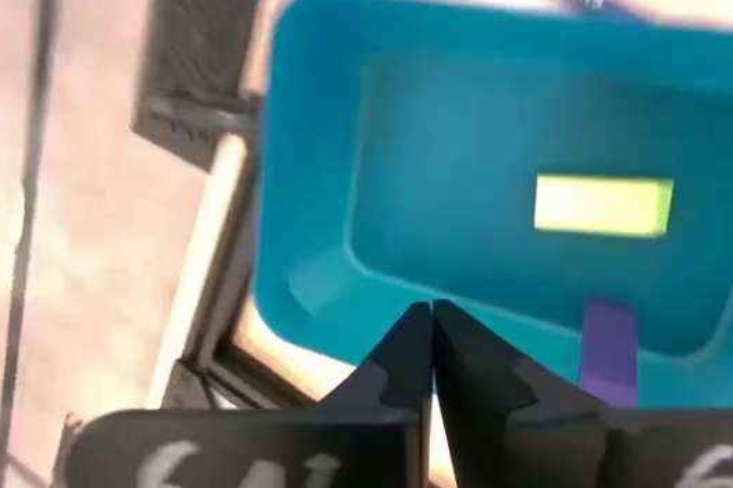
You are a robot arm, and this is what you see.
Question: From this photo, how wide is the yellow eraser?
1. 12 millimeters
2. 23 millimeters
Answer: 2. 23 millimeters

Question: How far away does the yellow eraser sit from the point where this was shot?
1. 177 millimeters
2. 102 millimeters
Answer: 1. 177 millimeters

